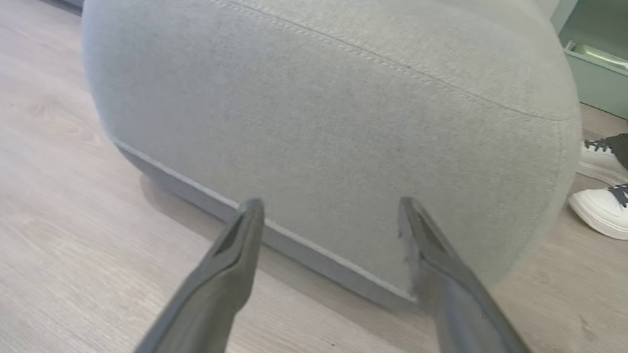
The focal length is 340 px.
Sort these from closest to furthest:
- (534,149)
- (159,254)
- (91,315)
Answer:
(534,149) < (91,315) < (159,254)

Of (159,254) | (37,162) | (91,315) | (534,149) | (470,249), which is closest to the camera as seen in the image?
(534,149)

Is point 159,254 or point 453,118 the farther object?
point 159,254

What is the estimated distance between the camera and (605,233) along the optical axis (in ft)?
2.274

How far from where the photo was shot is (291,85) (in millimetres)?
301

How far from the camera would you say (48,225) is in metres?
0.486

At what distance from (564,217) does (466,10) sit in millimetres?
624

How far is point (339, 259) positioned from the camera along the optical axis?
0.384m

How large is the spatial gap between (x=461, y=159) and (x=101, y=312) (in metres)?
0.426

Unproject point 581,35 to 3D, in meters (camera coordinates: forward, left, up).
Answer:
(1.356, -1.155, 0.609)

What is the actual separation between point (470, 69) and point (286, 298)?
0.359 metres

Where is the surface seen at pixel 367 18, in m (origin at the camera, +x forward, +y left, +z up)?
(0.291, -0.046, 0.137)

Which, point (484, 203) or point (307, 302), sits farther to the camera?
point (307, 302)

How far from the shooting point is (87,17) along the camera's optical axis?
1.277 feet

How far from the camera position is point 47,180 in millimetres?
546

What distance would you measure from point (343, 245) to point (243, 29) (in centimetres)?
23.4

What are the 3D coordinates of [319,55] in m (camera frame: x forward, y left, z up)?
(0.285, -0.004, 0.101)

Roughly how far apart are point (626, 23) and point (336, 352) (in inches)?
67.98

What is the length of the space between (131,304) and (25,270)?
138 millimetres

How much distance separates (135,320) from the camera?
1.349ft

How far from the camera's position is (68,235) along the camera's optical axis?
1.572 feet

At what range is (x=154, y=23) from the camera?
13.25 inches

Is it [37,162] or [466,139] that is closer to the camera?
[466,139]
